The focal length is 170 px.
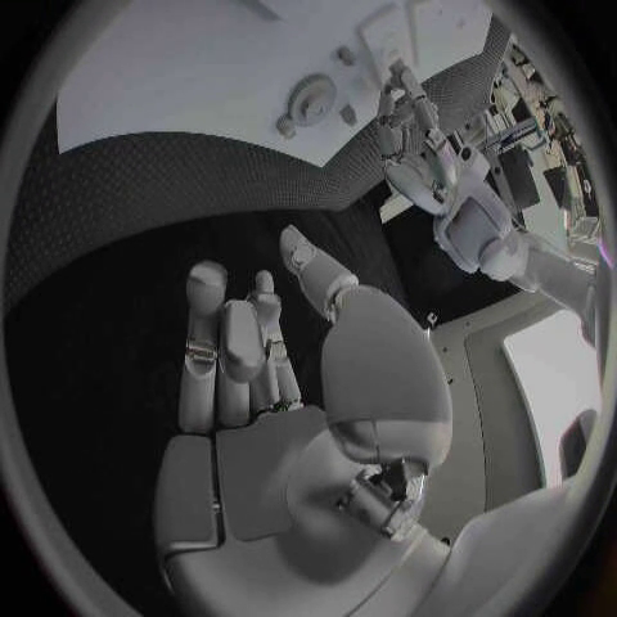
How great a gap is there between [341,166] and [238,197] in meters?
0.251

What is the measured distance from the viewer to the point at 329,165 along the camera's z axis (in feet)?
1.087

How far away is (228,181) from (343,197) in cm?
49.8

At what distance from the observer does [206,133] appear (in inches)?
4.92

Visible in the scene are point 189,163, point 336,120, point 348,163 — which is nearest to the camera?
point 189,163

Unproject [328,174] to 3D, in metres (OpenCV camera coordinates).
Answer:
(0.061, -0.257, 0.368)

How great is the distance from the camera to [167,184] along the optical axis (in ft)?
0.483

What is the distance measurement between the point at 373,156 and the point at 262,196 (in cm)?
30.8

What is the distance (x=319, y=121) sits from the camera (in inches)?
6.61

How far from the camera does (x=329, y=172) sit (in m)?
0.364

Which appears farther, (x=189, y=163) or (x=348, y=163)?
(x=348, y=163)

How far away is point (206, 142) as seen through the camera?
13.7cm

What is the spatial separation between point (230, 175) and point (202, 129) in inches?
3.59

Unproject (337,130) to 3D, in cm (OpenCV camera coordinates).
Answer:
(5.7, -23.5, 22.6)

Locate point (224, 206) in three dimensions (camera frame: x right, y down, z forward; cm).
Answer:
(-13.8, -14.2, 26.5)

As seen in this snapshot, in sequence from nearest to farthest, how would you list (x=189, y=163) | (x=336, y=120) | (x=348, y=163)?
(x=189, y=163)
(x=336, y=120)
(x=348, y=163)

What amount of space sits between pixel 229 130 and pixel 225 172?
65 millimetres

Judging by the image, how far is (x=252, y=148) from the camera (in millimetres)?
186

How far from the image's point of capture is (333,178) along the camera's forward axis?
0.403m

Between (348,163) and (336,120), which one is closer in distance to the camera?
(336,120)

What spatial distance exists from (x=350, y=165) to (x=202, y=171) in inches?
13.84

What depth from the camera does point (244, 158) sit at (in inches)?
7.73
